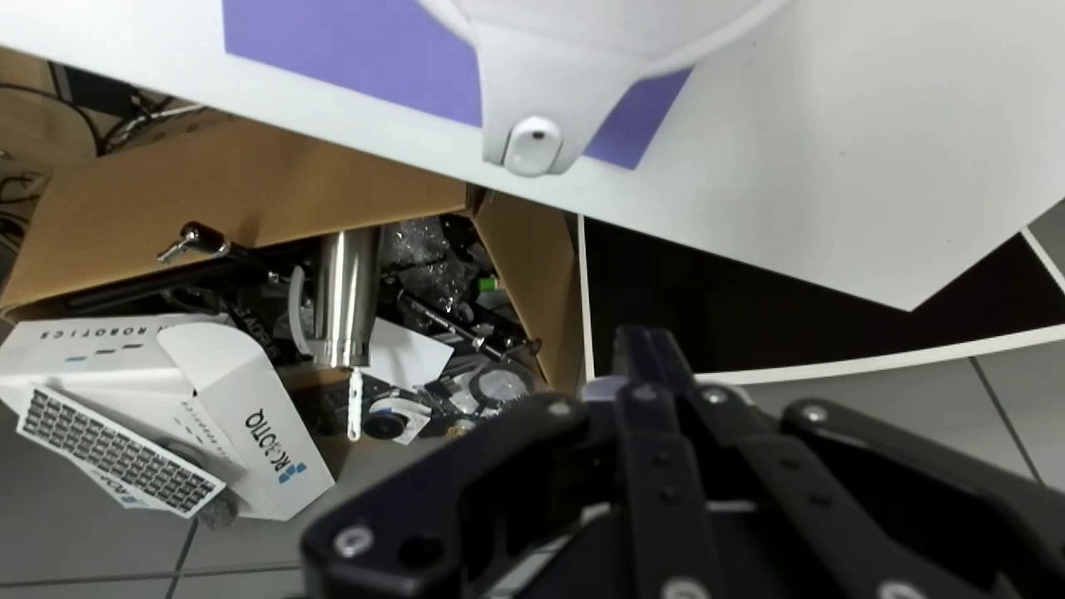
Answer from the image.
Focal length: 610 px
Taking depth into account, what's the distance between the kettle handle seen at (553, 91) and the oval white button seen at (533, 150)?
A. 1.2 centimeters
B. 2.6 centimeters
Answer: B.
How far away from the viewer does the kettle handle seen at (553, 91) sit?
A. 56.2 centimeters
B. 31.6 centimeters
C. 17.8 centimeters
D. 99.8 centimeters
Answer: C.
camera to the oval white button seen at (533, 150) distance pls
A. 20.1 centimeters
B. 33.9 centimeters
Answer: A.
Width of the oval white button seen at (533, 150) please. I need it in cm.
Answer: 1.8 centimeters.
